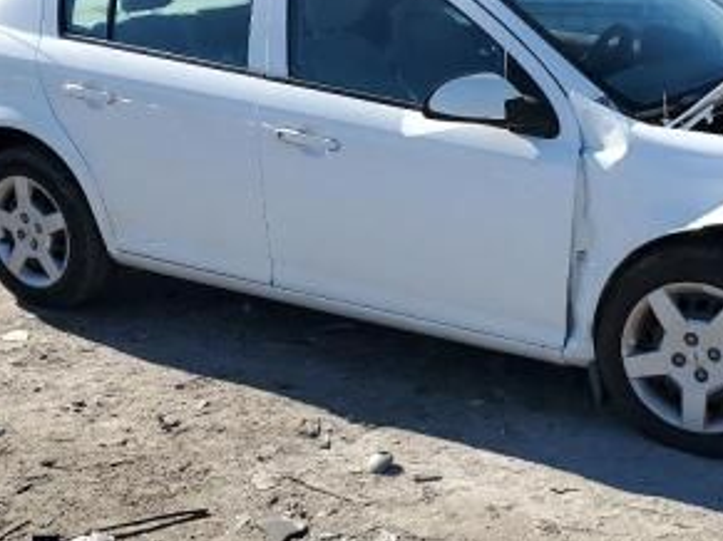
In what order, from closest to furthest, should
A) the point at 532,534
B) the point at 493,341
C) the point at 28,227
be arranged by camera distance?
1. the point at 532,534
2. the point at 493,341
3. the point at 28,227

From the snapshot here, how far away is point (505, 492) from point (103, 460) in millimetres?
1427

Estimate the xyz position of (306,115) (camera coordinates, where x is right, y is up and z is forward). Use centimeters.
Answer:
(-20, 58, 484)

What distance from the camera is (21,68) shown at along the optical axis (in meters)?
5.75

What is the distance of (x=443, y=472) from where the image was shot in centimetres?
436

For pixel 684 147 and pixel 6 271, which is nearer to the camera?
pixel 684 147

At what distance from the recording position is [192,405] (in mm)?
5044

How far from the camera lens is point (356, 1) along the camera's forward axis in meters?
4.87

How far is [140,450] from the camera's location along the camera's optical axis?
4685mm

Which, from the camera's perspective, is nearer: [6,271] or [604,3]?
[604,3]

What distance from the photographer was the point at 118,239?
564 cm

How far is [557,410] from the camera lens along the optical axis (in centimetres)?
475

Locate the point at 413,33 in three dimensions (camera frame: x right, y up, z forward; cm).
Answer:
(19, 86, 472)

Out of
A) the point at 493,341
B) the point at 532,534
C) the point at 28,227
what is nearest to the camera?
the point at 532,534

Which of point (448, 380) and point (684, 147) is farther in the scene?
point (448, 380)

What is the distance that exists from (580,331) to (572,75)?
0.88 m

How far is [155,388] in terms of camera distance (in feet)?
17.2

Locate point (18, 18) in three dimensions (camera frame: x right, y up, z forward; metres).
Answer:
(-1.49, 1.10, 5.86)

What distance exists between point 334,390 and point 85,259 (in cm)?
140

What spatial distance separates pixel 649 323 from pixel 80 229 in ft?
8.75

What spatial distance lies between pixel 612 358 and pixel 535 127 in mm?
827

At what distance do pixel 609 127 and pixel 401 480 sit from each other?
137cm

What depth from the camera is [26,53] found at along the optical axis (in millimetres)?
5754
